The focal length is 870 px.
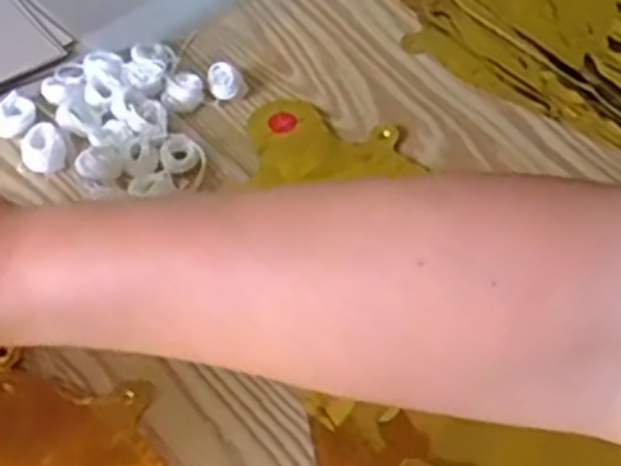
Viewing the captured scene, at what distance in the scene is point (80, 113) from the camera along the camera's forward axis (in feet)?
1.51

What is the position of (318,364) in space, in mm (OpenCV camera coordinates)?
(2, 41, 269)

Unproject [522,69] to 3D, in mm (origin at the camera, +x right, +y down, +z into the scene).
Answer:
(124, -95, 515)

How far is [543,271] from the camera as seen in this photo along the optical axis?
0.794 ft

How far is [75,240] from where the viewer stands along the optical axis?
0.28 meters

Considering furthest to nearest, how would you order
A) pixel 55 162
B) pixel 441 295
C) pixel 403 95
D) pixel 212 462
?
1. pixel 403 95
2. pixel 55 162
3. pixel 212 462
4. pixel 441 295

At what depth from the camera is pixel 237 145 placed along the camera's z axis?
0.47 meters

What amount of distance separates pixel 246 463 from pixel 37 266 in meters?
0.13

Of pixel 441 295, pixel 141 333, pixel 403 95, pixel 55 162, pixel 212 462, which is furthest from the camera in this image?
pixel 403 95

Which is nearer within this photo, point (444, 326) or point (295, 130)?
point (444, 326)

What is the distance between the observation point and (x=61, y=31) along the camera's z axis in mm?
504

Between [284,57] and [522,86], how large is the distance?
5.46 inches

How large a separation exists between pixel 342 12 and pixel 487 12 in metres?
0.09

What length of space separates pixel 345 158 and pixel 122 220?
0.654ft

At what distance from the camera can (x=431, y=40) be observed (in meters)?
0.53

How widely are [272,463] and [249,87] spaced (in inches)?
8.74

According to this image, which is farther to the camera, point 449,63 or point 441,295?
point 449,63

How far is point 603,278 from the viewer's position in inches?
9.36

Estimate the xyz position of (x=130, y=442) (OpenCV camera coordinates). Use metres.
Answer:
(-0.076, 0.088, 0.361)

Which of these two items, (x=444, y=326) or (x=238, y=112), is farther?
(x=238, y=112)

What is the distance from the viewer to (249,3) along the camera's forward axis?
535 mm

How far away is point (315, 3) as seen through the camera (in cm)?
53.6

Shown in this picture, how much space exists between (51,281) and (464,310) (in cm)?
13.5
